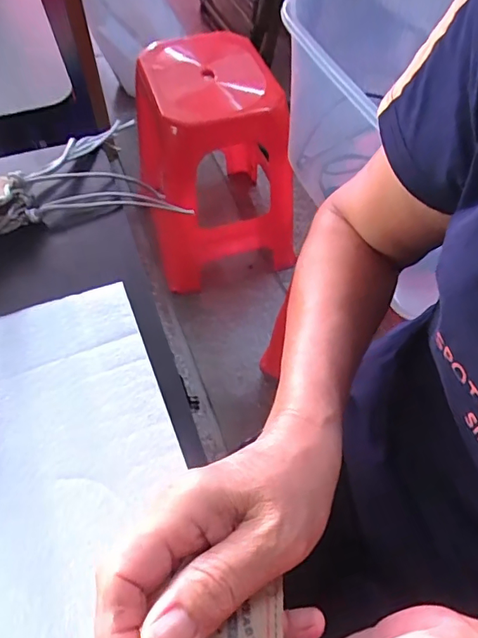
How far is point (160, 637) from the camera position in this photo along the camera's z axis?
0.17 m

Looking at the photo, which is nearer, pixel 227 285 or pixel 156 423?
pixel 156 423

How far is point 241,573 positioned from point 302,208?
53.22 inches

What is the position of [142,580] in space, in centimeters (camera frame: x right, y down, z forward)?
(-3.7, 10.1, 18.3)

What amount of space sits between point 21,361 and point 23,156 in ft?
0.76

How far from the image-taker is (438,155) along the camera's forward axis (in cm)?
27.3

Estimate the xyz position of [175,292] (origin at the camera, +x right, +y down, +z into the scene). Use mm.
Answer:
(-170, -73, 1280)

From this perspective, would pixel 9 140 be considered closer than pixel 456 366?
No

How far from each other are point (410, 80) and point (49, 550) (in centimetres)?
34.7

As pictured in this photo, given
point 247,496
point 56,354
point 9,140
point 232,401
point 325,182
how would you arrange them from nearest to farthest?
1. point 247,496
2. point 56,354
3. point 9,140
4. point 325,182
5. point 232,401

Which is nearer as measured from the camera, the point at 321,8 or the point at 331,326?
the point at 331,326

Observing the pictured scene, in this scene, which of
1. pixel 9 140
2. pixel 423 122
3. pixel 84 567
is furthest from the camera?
pixel 9 140

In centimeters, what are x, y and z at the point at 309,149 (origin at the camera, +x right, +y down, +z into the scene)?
(12.0, -28.8, 80.8)

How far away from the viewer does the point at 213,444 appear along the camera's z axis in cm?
110.6

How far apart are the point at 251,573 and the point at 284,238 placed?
1.12 metres

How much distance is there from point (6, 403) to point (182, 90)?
2.904ft

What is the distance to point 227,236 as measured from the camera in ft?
3.82

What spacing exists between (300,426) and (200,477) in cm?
6.3

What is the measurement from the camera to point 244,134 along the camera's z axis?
986 millimetres

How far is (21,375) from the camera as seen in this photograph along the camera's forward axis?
1.026 feet

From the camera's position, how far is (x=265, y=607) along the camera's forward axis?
0.646 ft

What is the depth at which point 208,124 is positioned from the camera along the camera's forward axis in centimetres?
92.8

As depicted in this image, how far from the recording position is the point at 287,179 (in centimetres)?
111.8
